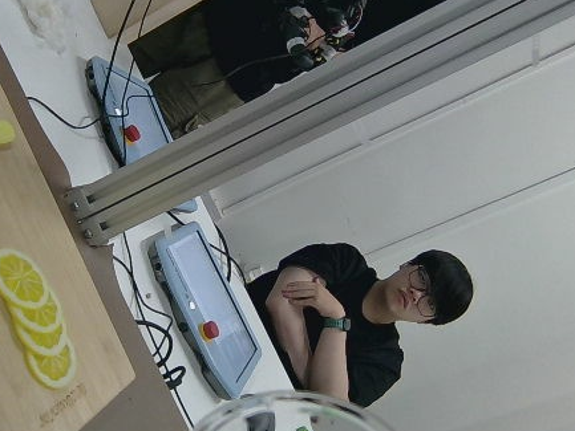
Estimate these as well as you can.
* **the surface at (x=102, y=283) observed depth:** 25in.
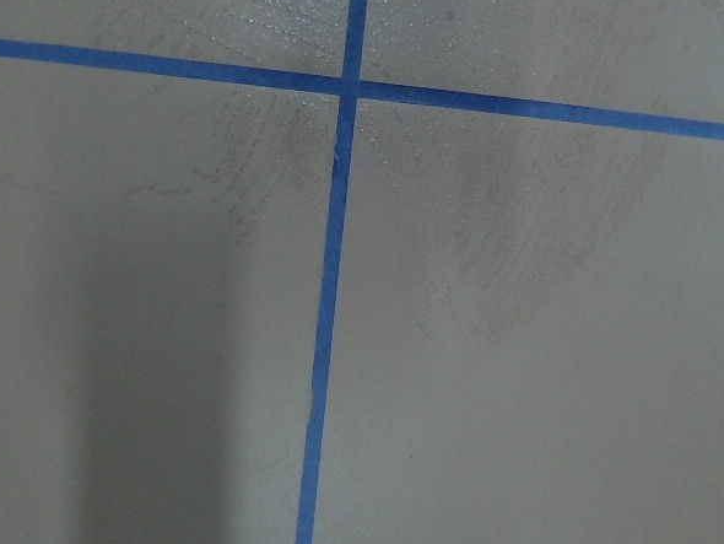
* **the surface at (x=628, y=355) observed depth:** 14in.
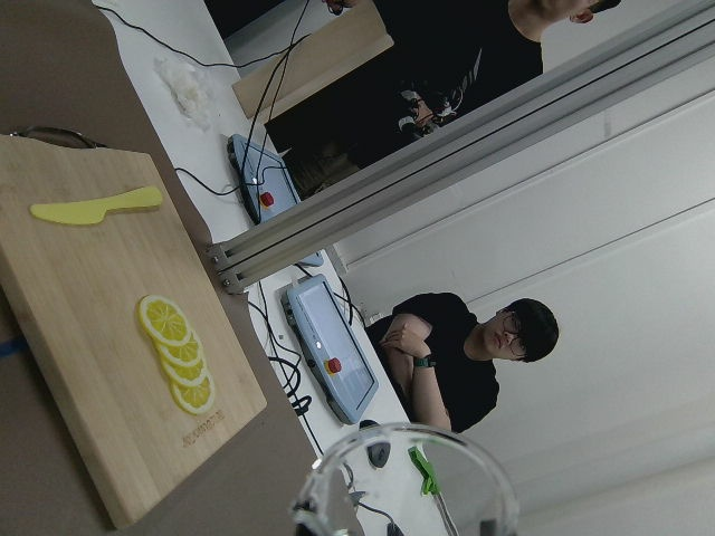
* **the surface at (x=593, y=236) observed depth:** 92in.
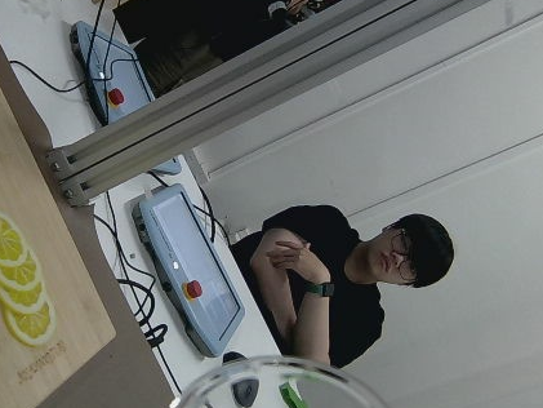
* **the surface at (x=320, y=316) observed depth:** 60in.
